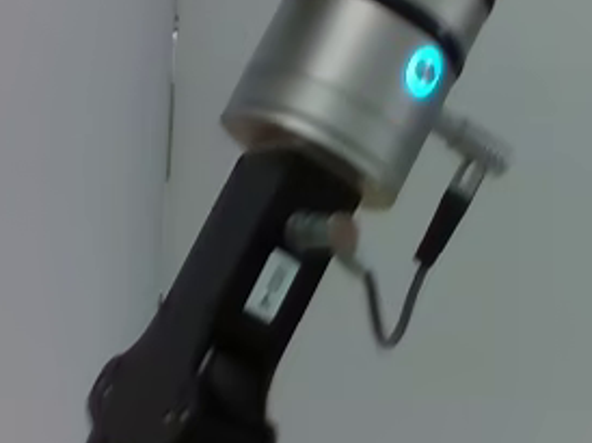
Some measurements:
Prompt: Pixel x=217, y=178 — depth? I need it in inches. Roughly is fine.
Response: 35 in

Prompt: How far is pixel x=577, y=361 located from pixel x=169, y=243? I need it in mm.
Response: 284 mm

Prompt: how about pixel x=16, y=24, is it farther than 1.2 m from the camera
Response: no

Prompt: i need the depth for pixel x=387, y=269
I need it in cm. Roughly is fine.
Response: 85 cm

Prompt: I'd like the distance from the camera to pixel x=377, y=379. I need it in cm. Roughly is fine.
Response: 85 cm

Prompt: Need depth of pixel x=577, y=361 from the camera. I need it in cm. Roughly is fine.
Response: 81 cm

